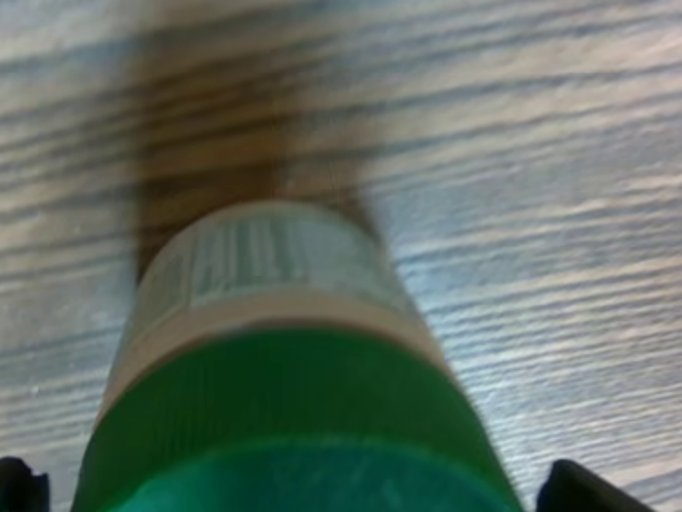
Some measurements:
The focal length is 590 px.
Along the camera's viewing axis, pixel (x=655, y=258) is 16.2 cm out.
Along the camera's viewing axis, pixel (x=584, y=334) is 16.9 cm out.
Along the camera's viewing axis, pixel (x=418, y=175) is 14.2 cm out.
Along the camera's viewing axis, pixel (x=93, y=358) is 14.8 cm out.
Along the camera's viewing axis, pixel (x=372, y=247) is 14.0 cm out.
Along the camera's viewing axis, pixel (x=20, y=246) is 13.3 cm out.
